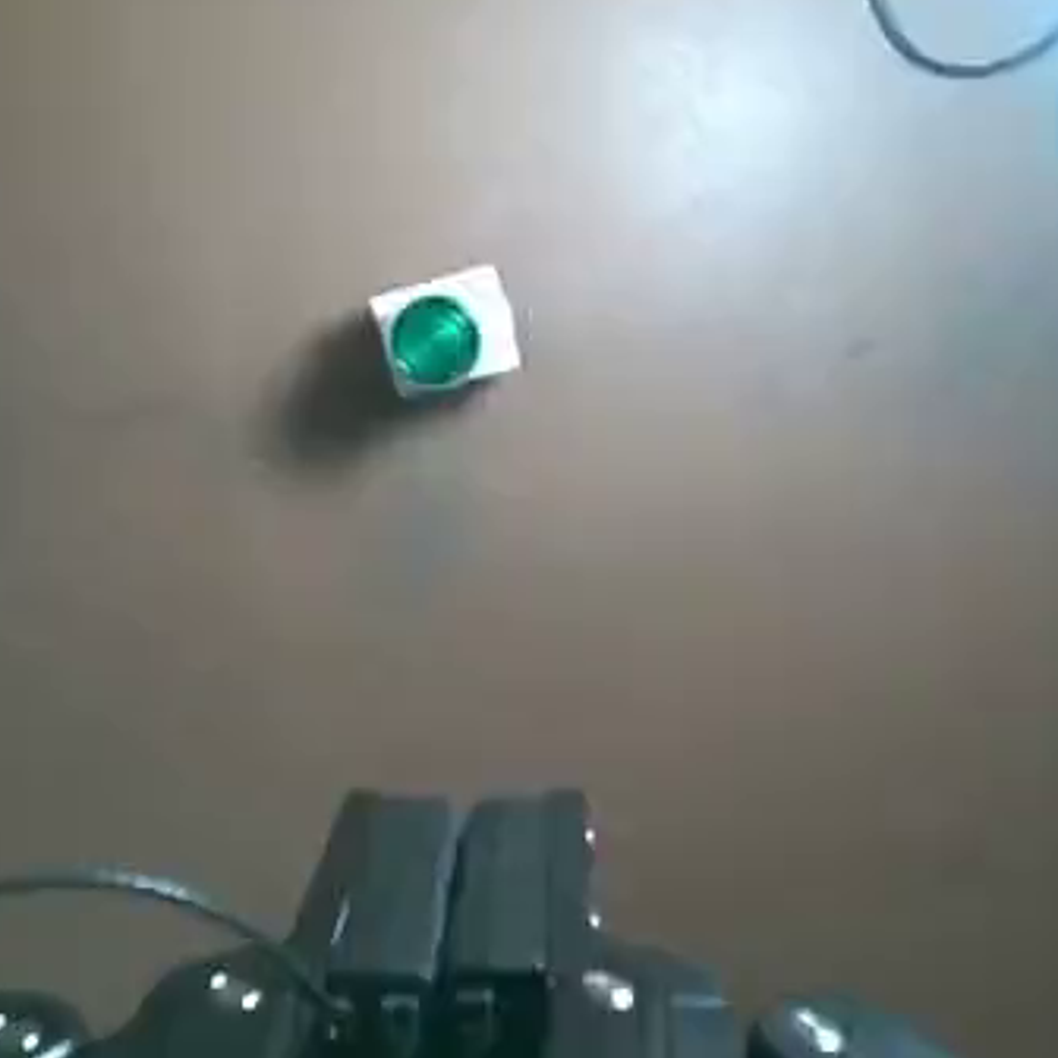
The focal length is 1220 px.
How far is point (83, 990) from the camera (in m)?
0.44
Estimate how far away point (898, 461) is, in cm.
40.5
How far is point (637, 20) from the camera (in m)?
0.38
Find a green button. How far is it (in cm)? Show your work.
Location: (439, 341)
Edge pixels: (392, 341), (480, 341)
Apparent size = 480 − 392 = 88 px
Actual size ≈ 2.3 cm
Distance = focal length × actual size ÷ apparent size = 1220 × 2.3 ÷ 88 = 31.9 cm
